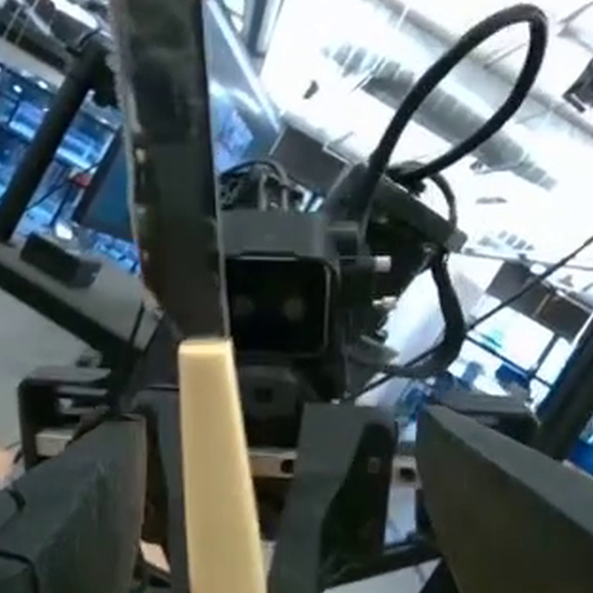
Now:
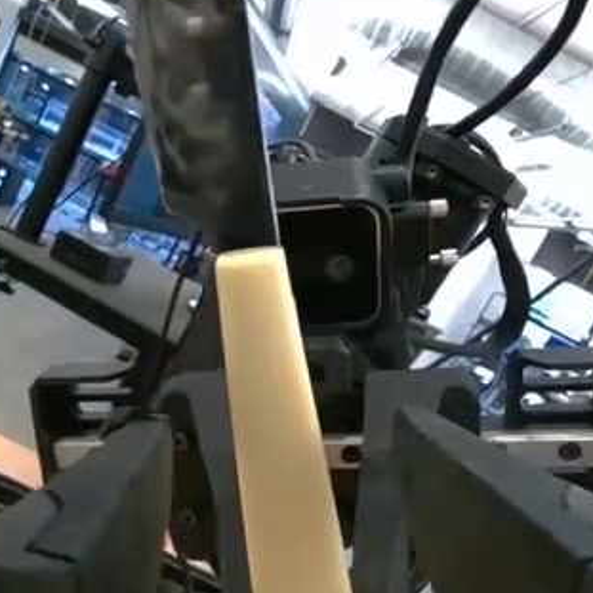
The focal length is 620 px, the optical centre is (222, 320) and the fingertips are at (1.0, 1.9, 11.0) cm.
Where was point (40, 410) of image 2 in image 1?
[26, 404]
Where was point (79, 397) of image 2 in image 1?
[61, 395]
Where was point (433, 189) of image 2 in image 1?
[386, 232]
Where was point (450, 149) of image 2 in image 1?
[403, 201]
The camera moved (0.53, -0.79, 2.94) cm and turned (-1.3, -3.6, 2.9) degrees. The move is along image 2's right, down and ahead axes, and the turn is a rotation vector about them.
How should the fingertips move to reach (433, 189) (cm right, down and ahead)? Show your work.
Same point in image 1: (386, 232)
Lens distortion: too large to triangulate
Depth ≈ 23.8 cm
Right of the camera = (x - centre x) × depth / focal length = (433 - 222) × 23.8 / 620 = 8.1 cm
Down from the camera = (y - centre y) × depth / focal length = (189 - 320) × 23.8 / 620 = -5.0 cm
Offset = (right, down, depth) - fingertips = (8.1, -5.0, 23.8) - (1.0, 1.9, 11.0) = (7.1, -6.9, 12.8) cm
Between the fingers? no
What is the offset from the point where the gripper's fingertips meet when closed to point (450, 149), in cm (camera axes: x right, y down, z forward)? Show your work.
Same point in image 1: (403, 201)
Lens distortion: too large to triangulate
Depth ≈ 23.1 cm
Right of the camera = (x - centre x) × depth / focal length = (450 - 222) × 23.1 / 620 = 8.5 cm
Down from the camera = (y - centre y) × depth / focal length = (149 - 320) × 23.1 / 620 = -6.4 cm
Offset = (right, down, depth) - fingertips = (8.5, -6.4, 23.1) - (1.0, 1.9, 11.0) = (7.5, -8.3, 12.1) cm
Between the fingers? no
